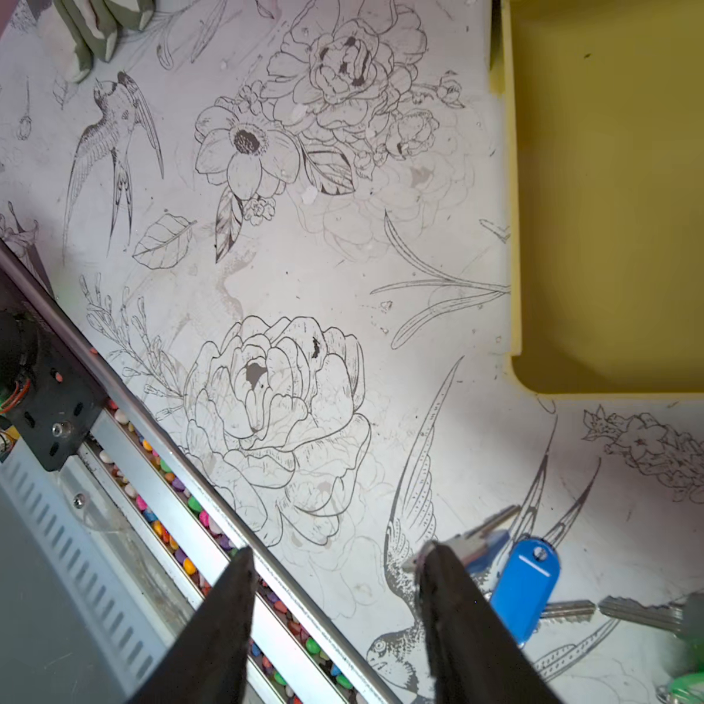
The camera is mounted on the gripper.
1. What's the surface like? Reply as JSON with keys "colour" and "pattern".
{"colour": "white", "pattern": "line drawings of flowers, leaves and birds"}
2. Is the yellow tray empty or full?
The part of the yellow tray in view looks empty.
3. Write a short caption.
A gripper hovers over keys with a blue tag on a tabletop printed with flowers and birds, next to a yellow tray.
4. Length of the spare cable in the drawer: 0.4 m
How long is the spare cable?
0.4 m
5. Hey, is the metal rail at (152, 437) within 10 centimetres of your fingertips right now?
Nope
